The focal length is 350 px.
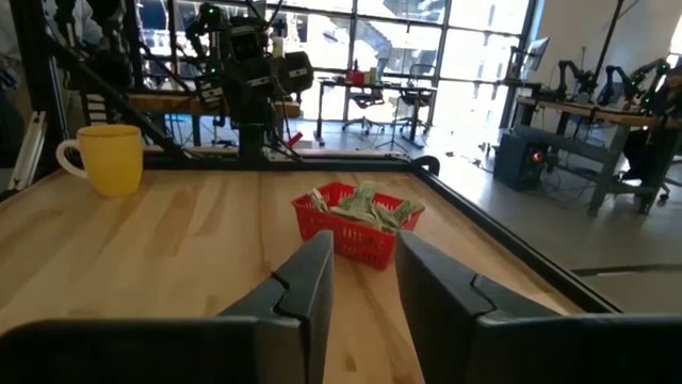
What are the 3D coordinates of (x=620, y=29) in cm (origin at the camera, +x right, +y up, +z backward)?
(282.7, 161.2, -344.5)

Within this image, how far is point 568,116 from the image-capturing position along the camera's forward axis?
349.8 centimetres

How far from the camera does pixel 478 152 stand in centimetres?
416.8

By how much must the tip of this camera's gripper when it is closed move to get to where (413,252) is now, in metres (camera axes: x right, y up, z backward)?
(0.008, 0.003, 0.021)

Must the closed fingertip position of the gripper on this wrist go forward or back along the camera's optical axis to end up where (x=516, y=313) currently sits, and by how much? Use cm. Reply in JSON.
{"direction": "back", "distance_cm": 5.1}

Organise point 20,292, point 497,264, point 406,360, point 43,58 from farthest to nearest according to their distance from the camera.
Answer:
point 43,58, point 497,264, point 20,292, point 406,360

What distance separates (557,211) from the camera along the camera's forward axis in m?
2.934

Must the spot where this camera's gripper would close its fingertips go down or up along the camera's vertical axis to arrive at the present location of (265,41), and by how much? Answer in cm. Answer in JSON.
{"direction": "up", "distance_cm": 26.5}

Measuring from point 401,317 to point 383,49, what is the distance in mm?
4600

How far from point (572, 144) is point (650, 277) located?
1.360 meters

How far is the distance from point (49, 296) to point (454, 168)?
3.940 meters

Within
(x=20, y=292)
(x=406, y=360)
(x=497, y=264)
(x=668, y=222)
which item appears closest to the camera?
(x=406, y=360)

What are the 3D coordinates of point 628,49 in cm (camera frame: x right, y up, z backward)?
(291.6, 141.6, -346.2)

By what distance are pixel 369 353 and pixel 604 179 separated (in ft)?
10.883

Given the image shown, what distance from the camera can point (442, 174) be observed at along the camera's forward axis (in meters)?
3.633

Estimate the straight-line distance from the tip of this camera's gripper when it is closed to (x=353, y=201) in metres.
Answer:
0.370

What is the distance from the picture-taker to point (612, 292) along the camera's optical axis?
6.196ft

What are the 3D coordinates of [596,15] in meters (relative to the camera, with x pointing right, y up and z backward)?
(2.684, 1.821, -3.580)

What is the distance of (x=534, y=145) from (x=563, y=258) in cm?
136.9

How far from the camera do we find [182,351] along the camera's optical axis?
0.035 metres

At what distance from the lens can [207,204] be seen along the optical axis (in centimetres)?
56.1

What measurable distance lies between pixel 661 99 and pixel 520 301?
12.633 ft

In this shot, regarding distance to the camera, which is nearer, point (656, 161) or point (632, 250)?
point (632, 250)

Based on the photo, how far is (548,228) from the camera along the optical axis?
2599 millimetres

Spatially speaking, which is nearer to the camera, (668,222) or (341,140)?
(668,222)

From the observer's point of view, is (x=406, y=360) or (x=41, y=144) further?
(x=41, y=144)

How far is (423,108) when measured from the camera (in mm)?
4754
